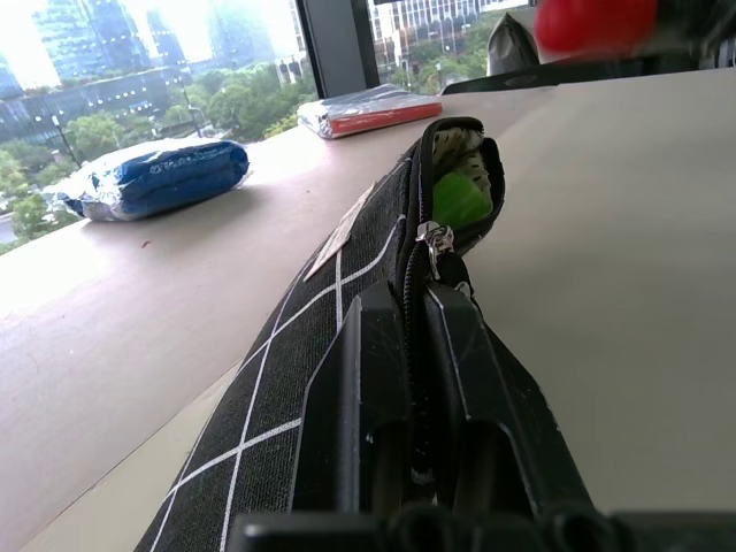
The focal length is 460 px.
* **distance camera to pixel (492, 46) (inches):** 35
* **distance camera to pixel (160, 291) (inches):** 12
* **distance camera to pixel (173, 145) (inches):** 18
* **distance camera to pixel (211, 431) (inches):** 6
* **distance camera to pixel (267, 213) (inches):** 16
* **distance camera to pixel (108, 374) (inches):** 9
